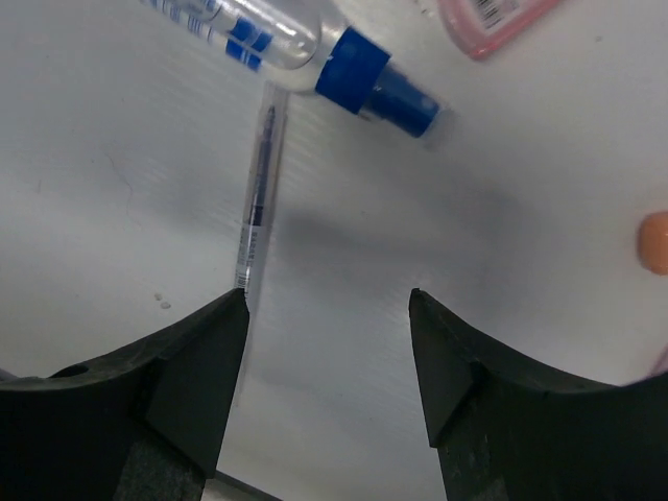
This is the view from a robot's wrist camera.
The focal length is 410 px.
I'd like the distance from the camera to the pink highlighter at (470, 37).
13.0 cm.

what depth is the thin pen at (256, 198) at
16.5 cm.

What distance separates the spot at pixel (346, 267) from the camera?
17.3 cm.

